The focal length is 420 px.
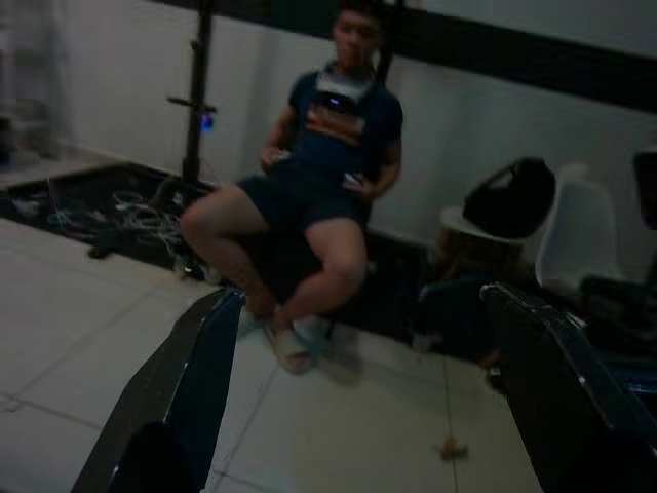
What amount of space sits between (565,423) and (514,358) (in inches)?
0.82

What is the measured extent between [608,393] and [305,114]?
140.5 cm

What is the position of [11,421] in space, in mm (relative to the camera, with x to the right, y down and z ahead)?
(-717, 396, 929)

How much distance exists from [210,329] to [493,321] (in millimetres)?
69

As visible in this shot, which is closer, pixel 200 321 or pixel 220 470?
pixel 200 321

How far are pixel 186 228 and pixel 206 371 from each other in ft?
3.79

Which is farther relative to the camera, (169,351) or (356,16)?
(356,16)

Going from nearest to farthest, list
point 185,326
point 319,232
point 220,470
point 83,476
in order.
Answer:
point 83,476, point 185,326, point 220,470, point 319,232

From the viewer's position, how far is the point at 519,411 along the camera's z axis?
3.51 inches

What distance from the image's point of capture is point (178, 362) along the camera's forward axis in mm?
75

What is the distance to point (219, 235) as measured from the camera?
3.921 ft

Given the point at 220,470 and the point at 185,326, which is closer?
the point at 185,326

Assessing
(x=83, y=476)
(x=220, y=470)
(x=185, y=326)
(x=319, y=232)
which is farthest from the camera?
(x=319, y=232)

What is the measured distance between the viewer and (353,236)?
118.8 cm

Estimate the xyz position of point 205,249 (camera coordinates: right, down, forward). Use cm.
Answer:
(-36.3, 1.2, 119.8)

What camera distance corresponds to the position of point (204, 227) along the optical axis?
116.7cm

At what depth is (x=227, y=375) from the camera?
0.10 metres

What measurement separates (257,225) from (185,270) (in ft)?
1.69

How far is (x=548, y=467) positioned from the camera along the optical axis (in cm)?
7.8

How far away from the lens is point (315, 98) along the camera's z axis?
1364 mm

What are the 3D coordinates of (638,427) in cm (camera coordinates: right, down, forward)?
(4.7, 2.8, 6.3)

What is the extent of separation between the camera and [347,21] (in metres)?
1.32

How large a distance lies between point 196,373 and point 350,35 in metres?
1.42
